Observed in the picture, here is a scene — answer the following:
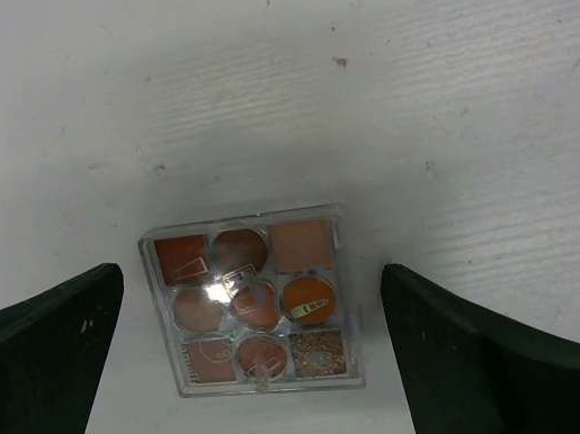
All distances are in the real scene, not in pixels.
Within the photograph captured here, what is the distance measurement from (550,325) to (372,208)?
71 mm

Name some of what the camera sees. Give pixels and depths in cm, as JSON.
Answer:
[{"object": "small orange palette", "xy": [250, 299], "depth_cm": 15.4}]

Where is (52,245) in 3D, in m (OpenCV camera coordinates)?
(-0.090, 0.011, 0.162)

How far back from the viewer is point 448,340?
9.5 centimetres

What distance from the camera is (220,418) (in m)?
0.176

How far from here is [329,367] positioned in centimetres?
16.1

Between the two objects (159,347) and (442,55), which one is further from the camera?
(159,347)

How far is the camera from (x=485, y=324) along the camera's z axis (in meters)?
0.090

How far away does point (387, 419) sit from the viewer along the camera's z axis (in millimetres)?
167

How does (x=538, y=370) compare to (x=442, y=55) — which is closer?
(x=538, y=370)

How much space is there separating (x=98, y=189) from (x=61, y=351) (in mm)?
68

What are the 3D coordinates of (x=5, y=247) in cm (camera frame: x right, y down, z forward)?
(-11.1, 1.2, 16.5)

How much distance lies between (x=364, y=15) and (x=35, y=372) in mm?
124

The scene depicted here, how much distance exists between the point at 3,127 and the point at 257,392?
135 mm

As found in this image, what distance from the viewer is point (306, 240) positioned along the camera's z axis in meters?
0.145

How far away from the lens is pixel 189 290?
0.156 meters

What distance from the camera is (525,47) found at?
12.5 centimetres

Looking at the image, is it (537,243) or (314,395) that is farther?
(314,395)
